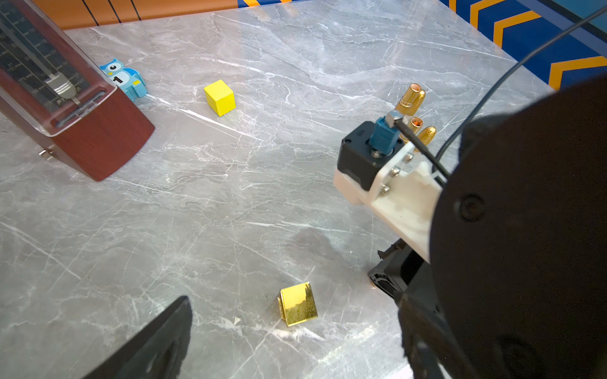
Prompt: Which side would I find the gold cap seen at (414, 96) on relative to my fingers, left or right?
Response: right

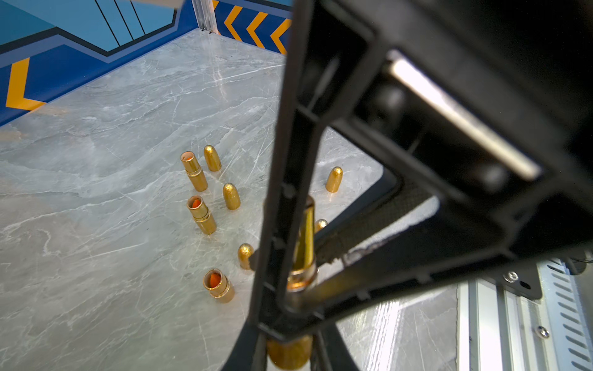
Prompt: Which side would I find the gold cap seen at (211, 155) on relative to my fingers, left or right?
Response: left

